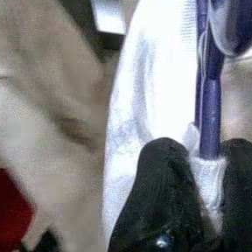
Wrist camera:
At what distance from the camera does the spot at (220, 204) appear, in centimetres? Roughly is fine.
8 centimetres.
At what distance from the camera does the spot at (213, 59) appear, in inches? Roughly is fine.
3 inches.
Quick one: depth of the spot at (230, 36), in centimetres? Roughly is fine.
6 centimetres.
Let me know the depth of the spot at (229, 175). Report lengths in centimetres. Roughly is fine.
7 centimetres.
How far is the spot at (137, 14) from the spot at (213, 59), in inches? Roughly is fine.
3 inches.
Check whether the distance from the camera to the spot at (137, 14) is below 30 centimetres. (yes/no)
Yes.
